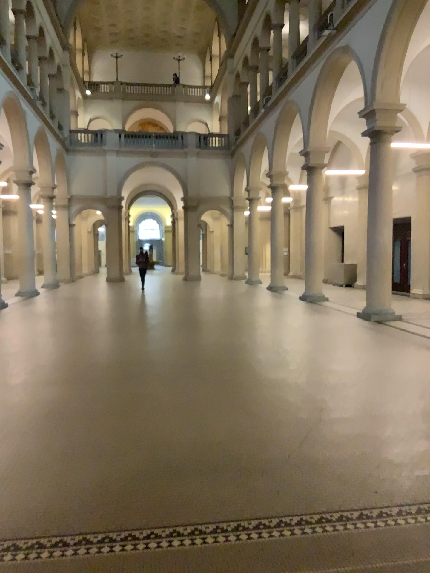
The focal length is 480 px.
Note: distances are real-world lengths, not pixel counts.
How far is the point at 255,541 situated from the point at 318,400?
2.37 metres

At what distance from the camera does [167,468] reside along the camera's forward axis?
3406 mm

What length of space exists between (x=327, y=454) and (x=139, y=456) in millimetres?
1414

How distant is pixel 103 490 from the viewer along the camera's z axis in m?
3.10

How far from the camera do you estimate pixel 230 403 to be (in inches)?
187

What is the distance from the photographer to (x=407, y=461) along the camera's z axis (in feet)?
11.5

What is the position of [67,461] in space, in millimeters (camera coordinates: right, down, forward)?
(-1075, 1325, 3510)

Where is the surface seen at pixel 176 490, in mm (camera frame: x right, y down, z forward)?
(-240, 1358, 3100)

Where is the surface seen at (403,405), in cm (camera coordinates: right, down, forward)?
(182, 121, 462)

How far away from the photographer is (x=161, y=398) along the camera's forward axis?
4.88 metres

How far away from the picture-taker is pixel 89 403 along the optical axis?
4762mm

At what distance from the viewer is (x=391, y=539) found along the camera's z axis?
2570 mm

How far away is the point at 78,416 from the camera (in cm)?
440

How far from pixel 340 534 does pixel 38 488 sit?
6.26 ft

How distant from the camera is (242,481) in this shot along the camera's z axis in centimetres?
321
